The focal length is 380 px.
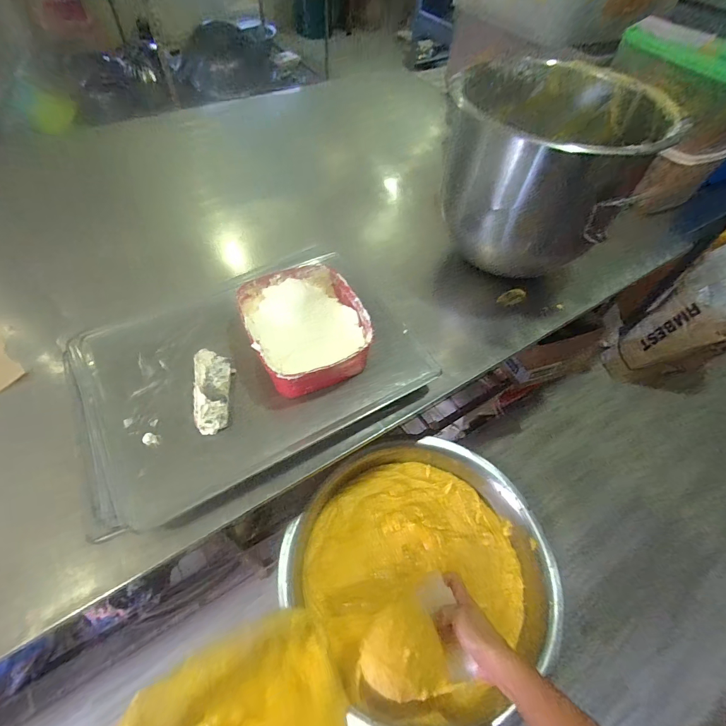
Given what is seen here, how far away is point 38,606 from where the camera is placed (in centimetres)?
43.7

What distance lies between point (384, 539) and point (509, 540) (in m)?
0.24

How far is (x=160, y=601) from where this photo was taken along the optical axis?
2.517 feet

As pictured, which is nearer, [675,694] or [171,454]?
[171,454]

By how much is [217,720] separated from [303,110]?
1.49m

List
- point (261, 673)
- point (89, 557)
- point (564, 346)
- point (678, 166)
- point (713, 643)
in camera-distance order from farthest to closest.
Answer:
point (713, 643)
point (564, 346)
point (678, 166)
point (89, 557)
point (261, 673)

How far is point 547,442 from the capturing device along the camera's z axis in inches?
62.89

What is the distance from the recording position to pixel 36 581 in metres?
0.46

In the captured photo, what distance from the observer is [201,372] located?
54.0cm

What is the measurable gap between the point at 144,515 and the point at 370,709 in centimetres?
43.1

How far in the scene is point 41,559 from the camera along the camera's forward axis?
0.47 metres

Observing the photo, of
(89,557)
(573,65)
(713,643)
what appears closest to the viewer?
(89,557)

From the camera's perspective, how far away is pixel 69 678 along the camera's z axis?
95.3cm

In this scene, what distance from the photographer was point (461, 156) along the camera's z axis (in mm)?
659

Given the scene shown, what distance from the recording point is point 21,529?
1.587 ft

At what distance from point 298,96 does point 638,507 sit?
195.7cm

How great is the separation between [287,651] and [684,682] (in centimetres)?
180.9

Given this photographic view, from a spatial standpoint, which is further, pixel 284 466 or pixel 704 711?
pixel 704 711

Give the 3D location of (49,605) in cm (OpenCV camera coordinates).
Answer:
(-36.0, 27.9, 43.7)

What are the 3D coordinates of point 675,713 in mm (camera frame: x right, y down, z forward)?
(954, 1069, 1161)

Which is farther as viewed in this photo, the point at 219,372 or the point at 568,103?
the point at 568,103

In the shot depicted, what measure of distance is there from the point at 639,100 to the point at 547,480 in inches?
55.91

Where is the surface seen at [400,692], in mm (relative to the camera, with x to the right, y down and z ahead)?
(45, 391, 451)
